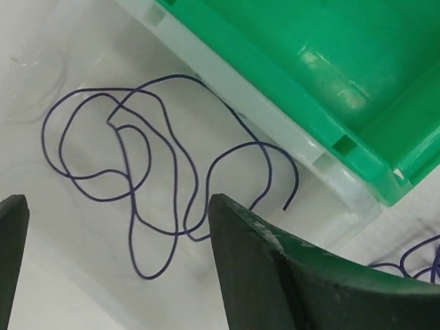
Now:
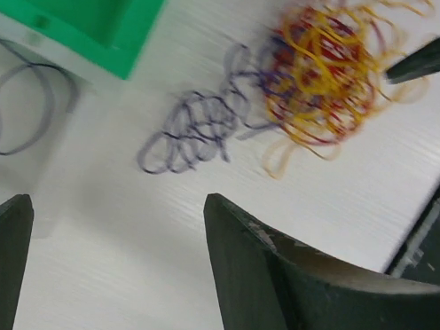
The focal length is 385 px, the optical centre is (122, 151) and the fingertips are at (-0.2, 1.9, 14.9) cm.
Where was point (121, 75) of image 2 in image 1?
[388, 203]
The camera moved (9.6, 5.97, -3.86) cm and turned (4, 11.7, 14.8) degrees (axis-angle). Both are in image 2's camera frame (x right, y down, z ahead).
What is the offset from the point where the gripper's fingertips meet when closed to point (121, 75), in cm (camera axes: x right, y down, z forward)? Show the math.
In image 1: (388, 203)
Lens distortion: small
With the camera's turn undone = (388, 203) rotated by (-4, -11.7, -14.8) degrees = (294, 170)
Shift in x = 294 - 121 = 173 px
Pixels from centre = 294 - 122 = 172 px
Depth = (focal length × move right - pixels from centre × move ahead) / shift = (385 × 9.6 - 172 × (-3.86)) / 173 = (3696 - (-663.92)) / 173 = 4359.92 / 173 = 25.2 cm
Right of the camera = (x - centre x) × depth / focal length = (121 - 122) × 25.2 / 385 = -0.1 cm
Down from the camera = (y - centre y) × depth / focal length = (75 - 151) × 25.2 / 385 = -5.0 cm
From the fingertips = (right, down, depth) - fingertips = (-0.1, -5.0, 25.2) - (-0.2, 1.9, 14.9) = (0.1, -6.9, 10.3) cm
Would closing now pinch that exact spot? no
